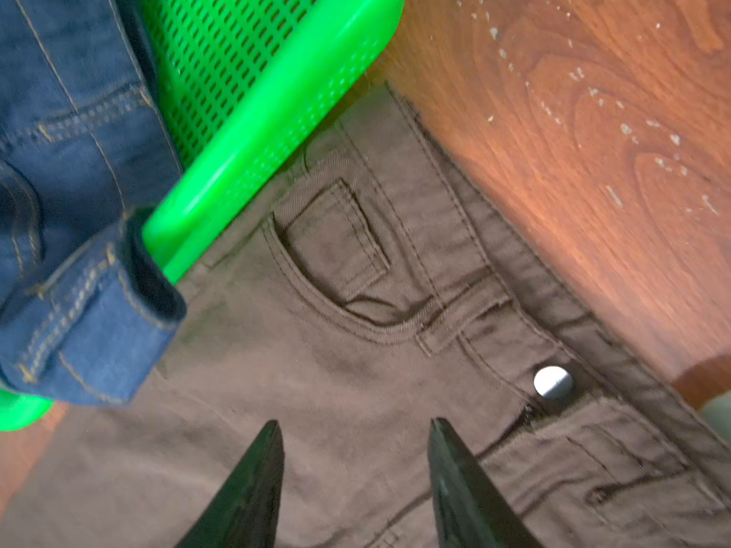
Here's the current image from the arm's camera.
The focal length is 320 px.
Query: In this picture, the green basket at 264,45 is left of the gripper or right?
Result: left
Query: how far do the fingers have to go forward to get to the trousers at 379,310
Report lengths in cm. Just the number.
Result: 9.9
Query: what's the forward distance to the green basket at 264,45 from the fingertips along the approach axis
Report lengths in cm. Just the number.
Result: 15.3
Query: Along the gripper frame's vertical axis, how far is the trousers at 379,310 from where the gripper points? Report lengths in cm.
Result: 2.6 down
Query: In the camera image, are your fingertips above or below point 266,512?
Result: above
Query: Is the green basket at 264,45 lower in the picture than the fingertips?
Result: no
